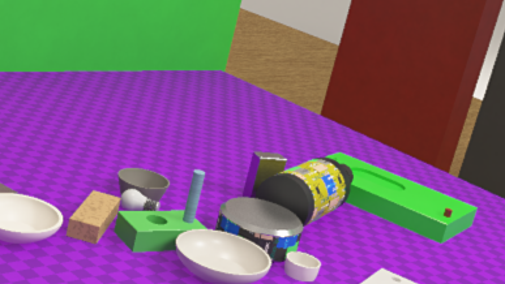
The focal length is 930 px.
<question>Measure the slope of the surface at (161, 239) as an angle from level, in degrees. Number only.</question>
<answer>90</answer>
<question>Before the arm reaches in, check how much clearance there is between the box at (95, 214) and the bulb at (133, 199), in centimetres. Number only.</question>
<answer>1.0</answer>
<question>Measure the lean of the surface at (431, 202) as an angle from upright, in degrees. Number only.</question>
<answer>90</answer>
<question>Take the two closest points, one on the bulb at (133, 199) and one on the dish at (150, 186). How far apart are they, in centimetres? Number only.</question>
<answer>0.6</answer>
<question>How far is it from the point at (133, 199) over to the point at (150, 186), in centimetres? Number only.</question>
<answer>7.5</answer>
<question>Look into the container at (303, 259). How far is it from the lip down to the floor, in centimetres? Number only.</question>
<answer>1.1</answer>
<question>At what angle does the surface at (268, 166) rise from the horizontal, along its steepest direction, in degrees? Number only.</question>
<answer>89</answer>
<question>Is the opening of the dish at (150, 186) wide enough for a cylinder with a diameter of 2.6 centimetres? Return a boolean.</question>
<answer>true</answer>
